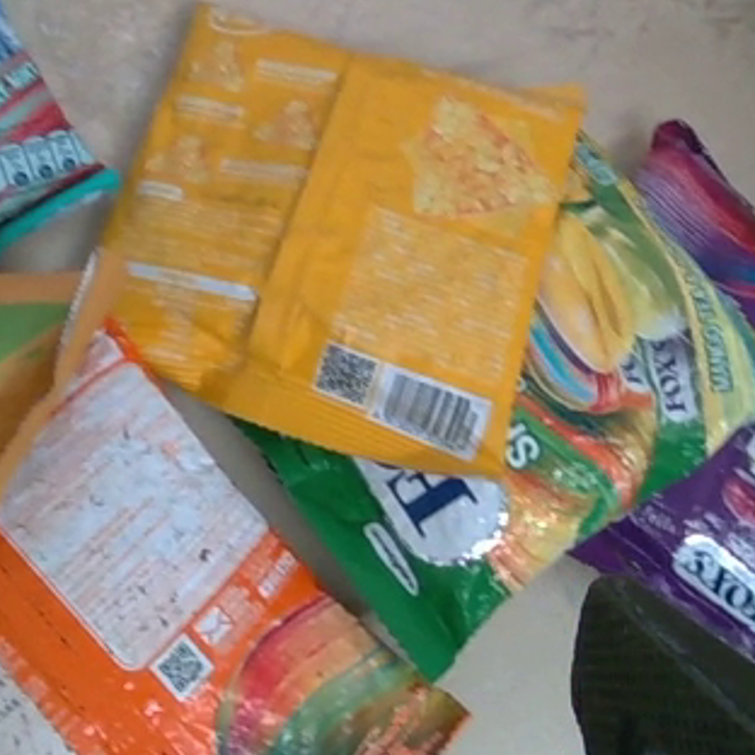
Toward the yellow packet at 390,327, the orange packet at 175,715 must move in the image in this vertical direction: up.
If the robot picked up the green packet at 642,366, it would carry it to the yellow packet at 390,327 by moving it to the left in the frame.
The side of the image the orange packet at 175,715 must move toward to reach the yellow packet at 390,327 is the right.
